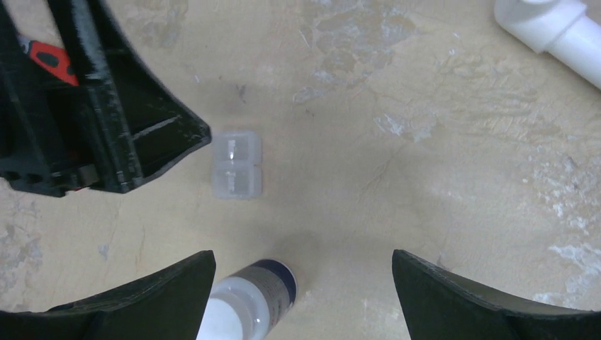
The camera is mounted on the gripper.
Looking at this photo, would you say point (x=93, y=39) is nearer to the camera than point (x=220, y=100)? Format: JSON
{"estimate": true}
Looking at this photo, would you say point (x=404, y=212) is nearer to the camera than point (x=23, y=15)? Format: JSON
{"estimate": true}
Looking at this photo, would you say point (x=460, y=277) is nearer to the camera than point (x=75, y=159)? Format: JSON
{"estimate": true}
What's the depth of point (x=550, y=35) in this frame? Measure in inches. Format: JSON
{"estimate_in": 7.7}
